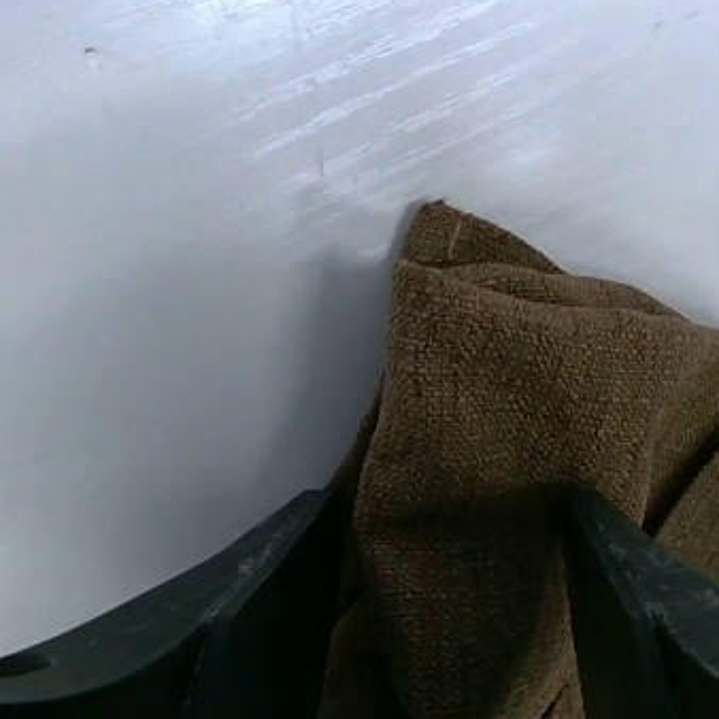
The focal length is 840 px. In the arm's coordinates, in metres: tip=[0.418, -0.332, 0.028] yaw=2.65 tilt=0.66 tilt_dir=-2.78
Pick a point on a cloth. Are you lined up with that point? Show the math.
Cloth: pixel (534, 381)
Going straight down, the gripper lands at: (449, 500)
Error right in the image ≈ 0.010 m
Error up in the image ≈ 0.025 m
Image right, in the arm's axes = (cos(yaw), sin(yaw)) = (cos(2.65), sin(2.65)) = (-0.882, 0.472)
Image up, in the arm's axes = (-sin(yaw), cos(yaw)) = (-0.472, -0.882)
Move = error right × image right + error up × image up = 0.010 × (-0.882, 0.472) + 0.025 × (-0.472, -0.882) = (-0.021, -0.017) m
New position = tip + move = (0.418, -0.332) + (-0.021, -0.017) = (0.397, -0.349) m
Length of the move = √((-0.021)² + (-0.017)²) = 0.027 m
Lined up (within 0.02 m)? 0.027 ≥ 0.02, so no
